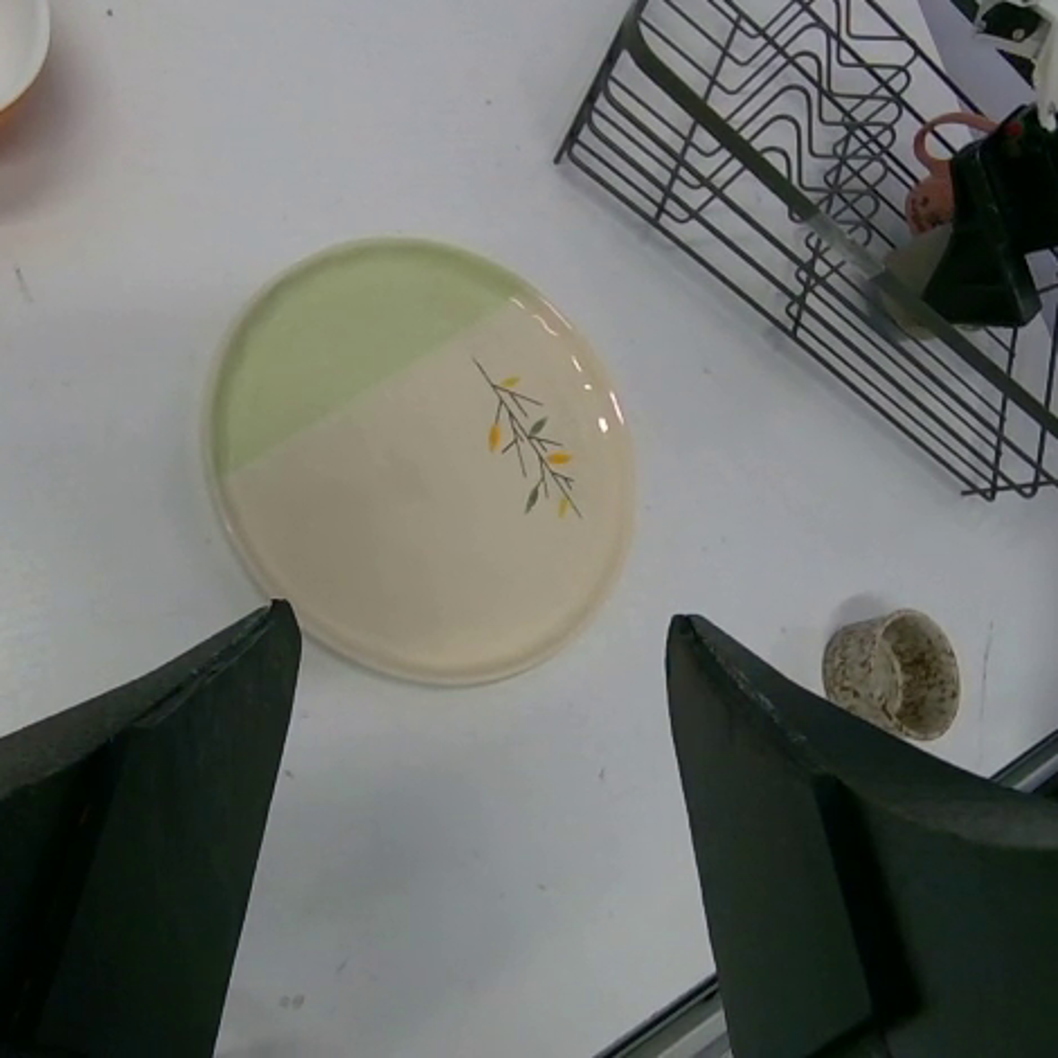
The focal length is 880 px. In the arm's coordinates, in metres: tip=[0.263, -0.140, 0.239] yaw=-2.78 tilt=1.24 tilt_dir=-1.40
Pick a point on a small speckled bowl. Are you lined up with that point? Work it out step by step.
Small speckled bowl: pixel (890, 669)
Spot straight below the gripper: (217, 724)
Offset right in the picture ≈ 0.380 m
Offset up in the picture ≈ 0.050 m
Picture right, in the arm's axes = (cos(yaw), sin(yaw)) = (cos(-2.78), sin(-2.78)) = (-0.935, -0.354)
Picture up, in the arm's axes = (-sin(yaw), cos(yaw)) = (0.354, -0.935)
Move = offset right · picture right + offset up · picture up = 0.380 · (-0.935, -0.354) + 0.050 · (0.354, -0.935) = (-0.338, -0.181) m
Goal = tip + move = (0.263, -0.140) + (-0.338, -0.181) = (-0.075, -0.321) m
Length of the move = √((-0.338)² + (-0.181)²) = 0.383 m
Lined up (within 0.02 m)? 0.383 ≥ 0.02, so no
